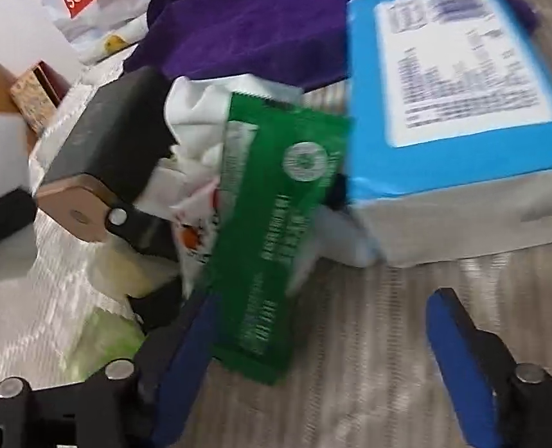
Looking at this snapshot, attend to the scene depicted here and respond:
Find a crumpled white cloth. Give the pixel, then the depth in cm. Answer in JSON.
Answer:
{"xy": [200, 114], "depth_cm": 19.4}

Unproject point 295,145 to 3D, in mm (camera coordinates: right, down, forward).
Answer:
(8, -33, 164)

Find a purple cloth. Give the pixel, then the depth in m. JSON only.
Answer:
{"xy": [264, 11], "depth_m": 0.374}

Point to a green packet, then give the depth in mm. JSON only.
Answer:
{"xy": [276, 230], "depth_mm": 168}

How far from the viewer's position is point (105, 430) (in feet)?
0.205

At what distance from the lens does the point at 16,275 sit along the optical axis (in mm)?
167

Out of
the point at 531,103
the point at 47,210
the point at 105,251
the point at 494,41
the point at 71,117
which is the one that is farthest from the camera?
the point at 71,117

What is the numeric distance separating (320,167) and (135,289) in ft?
0.408

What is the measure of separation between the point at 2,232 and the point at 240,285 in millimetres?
117

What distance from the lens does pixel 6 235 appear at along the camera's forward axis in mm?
159

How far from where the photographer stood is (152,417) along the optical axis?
0.237 feet

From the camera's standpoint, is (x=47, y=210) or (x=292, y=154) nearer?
(x=292, y=154)

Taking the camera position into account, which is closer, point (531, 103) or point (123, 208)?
point (531, 103)

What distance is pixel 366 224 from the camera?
0.145 m

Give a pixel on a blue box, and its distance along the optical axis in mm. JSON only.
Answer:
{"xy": [462, 114], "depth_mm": 132}

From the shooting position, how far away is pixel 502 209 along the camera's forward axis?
0.397 ft

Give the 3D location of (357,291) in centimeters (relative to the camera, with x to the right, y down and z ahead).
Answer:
(3.8, 3.3, 18.4)

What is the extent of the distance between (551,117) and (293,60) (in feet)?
0.603

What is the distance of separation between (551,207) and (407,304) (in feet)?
0.255

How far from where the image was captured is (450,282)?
16.4 cm

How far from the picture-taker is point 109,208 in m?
0.243
